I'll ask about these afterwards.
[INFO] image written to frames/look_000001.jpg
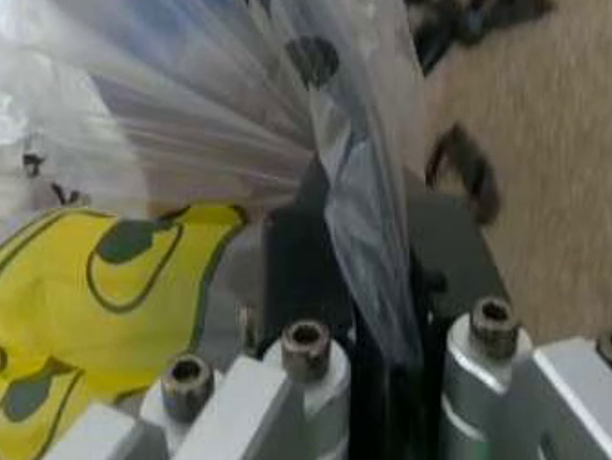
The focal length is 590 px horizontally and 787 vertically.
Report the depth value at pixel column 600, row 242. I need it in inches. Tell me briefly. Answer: Roughly 15.1 inches from the viewpoint.
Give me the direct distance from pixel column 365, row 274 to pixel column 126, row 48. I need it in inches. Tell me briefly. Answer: Around 3.5 inches, point to point.
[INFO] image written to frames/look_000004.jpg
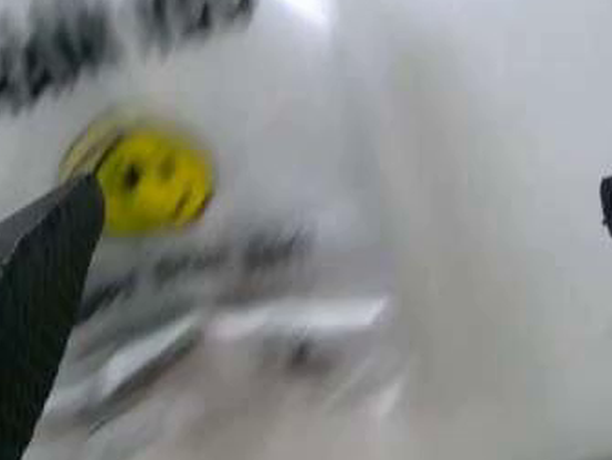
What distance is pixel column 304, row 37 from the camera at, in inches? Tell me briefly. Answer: Approximately 14.2 inches.
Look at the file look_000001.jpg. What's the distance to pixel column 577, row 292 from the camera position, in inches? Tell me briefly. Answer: Pixel column 577, row 292 sits about 15.1 inches away.
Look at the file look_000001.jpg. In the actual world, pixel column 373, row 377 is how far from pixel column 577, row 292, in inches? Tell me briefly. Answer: Approximately 13.0 inches.
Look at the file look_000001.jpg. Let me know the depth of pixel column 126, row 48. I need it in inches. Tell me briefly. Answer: Pixel column 126, row 48 sits about 6.0 inches away.
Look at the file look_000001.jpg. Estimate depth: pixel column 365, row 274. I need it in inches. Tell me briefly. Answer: Pixel column 365, row 274 sits about 3.9 inches away.
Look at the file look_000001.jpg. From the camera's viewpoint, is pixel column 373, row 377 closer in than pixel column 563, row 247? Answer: Yes.
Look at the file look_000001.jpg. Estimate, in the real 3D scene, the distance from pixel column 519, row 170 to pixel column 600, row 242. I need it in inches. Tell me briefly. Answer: My estimate is 2.6 inches.
